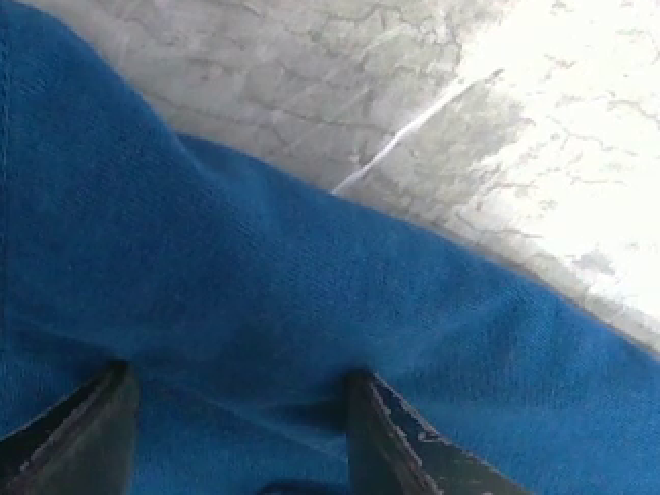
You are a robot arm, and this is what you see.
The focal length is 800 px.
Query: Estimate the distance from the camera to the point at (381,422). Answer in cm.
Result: 11.5
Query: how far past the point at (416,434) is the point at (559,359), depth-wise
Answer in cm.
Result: 5.0
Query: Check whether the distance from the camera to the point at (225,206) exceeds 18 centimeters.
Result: No
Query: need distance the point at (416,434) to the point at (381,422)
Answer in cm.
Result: 0.7
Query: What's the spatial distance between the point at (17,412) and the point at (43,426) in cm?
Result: 2.7
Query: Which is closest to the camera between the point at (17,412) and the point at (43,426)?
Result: point at (43,426)
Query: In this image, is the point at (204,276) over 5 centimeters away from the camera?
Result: Yes
